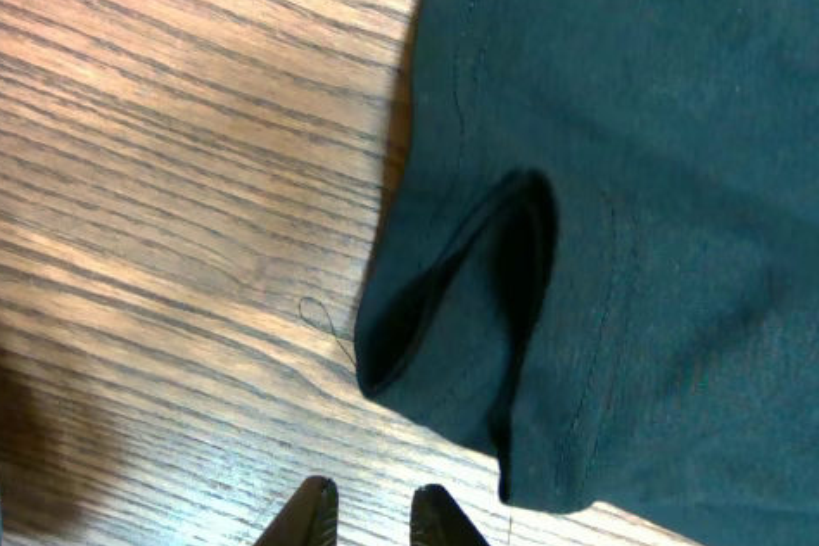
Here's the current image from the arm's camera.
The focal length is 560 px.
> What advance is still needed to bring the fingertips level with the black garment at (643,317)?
6.2 centimeters
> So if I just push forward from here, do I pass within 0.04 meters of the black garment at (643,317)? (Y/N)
N
